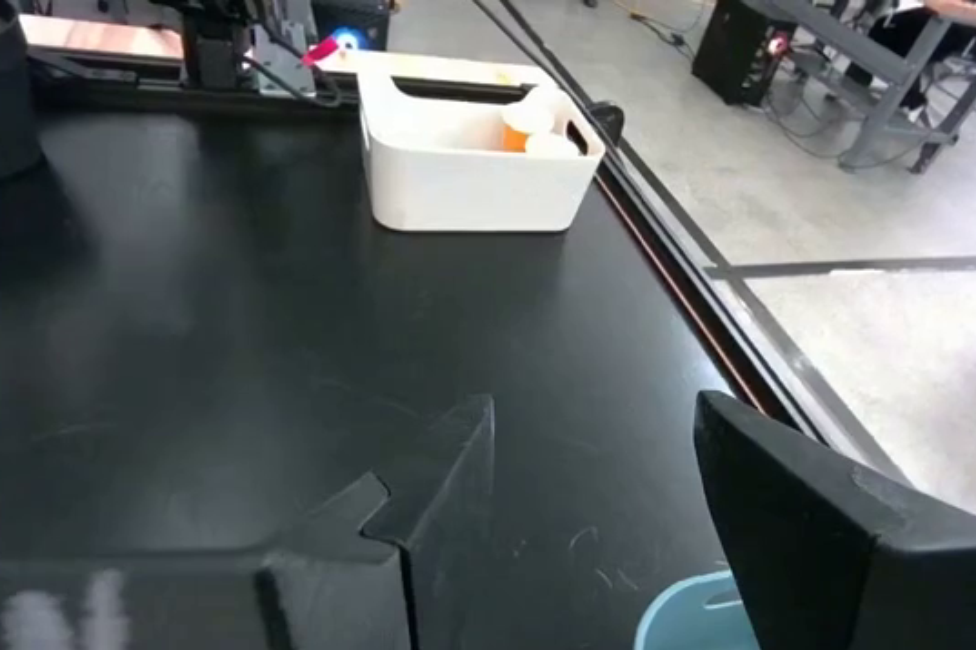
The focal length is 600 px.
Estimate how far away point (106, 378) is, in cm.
33.0
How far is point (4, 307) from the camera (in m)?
0.348
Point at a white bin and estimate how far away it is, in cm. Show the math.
Location: (451, 184)
Endpoints: (364, 149), (601, 159)
Apparent span = √((601 - 364)² + (159 - 149)²) = 237 px
Physical span ≈ 18.6 cm
Depth = focal length × physical span / apparent span = 600 × 18.6 / 237 = 47.1 cm
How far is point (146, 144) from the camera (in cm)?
49.5
